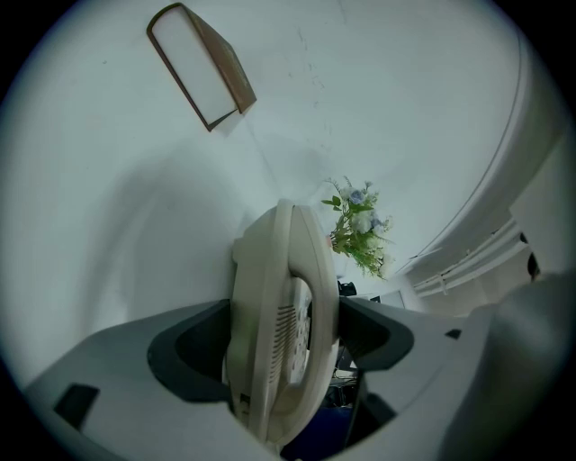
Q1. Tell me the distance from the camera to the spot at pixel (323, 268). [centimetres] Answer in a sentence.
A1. The camera depth at the spot at pixel (323, 268) is 7.6 cm.

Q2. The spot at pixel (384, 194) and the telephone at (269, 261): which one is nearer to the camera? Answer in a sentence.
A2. Between the spot at pixel (384, 194) and the telephone at (269, 261), the one closer to the camera is the telephone at (269, 261).

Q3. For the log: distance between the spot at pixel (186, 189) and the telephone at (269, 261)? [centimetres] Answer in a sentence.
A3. The distance from the spot at pixel (186, 189) to the telephone at (269, 261) is 9.1 cm.

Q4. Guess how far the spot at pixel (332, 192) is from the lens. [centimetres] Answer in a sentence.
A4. From the lens, the spot at pixel (332, 192) is about 50.0 cm away.

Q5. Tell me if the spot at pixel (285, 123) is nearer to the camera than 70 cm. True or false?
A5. true

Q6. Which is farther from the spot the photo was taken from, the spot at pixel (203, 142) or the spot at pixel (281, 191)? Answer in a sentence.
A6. Between the spot at pixel (203, 142) and the spot at pixel (281, 191), the greater distance from the camera belongs to the spot at pixel (281, 191).

